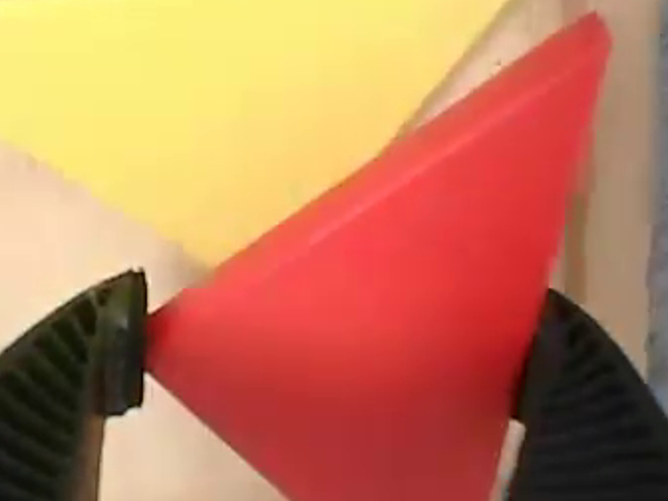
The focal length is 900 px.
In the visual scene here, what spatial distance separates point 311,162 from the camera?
135 millimetres

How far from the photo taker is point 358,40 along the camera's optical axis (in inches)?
4.97

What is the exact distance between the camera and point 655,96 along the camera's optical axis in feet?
0.481

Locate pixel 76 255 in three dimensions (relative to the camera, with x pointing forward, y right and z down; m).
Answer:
(0.143, -0.041, 0.001)

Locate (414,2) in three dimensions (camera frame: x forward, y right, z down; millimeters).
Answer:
(124, 11, -34)

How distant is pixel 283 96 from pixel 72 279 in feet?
0.156

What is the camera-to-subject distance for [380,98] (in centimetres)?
13.1

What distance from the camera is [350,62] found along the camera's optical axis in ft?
0.419

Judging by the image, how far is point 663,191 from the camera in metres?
0.157

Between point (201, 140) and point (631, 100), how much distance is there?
67 mm

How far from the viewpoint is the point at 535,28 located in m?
0.135

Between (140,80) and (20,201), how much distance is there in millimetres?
30

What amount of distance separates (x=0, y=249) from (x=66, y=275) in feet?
0.037

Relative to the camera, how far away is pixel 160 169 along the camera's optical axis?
0.430 ft
